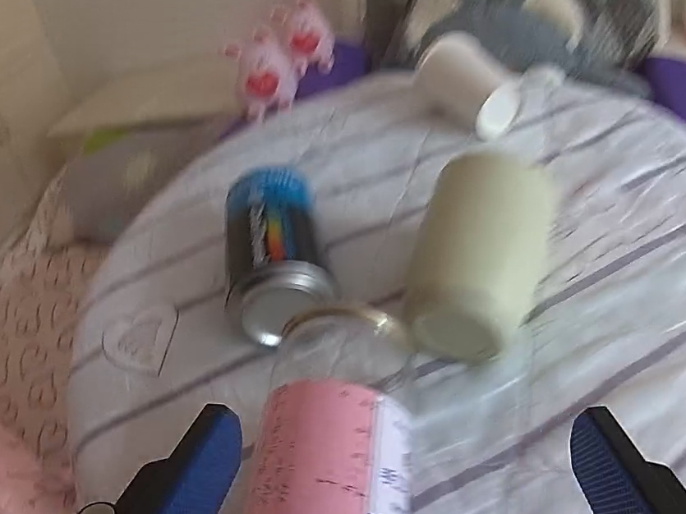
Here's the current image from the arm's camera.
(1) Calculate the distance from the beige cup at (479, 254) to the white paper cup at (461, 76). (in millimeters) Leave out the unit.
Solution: 242
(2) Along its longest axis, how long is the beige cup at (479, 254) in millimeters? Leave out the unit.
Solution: 120
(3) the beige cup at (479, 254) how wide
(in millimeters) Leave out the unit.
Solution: 70
